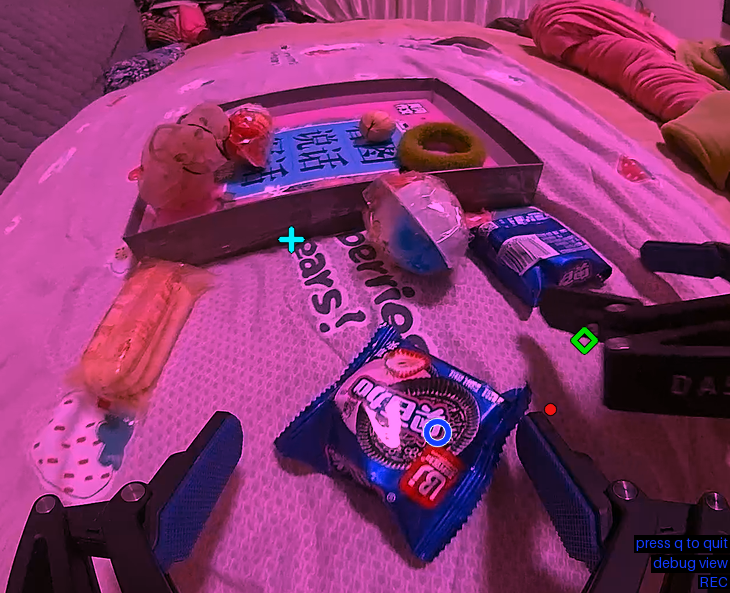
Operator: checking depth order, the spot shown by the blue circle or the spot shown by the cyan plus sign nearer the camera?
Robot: The spot shown by the blue circle.
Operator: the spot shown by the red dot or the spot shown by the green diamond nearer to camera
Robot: The spot shown by the red dot.
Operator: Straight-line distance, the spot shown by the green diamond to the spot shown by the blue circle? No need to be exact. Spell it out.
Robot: Ninety-seven millimetres.
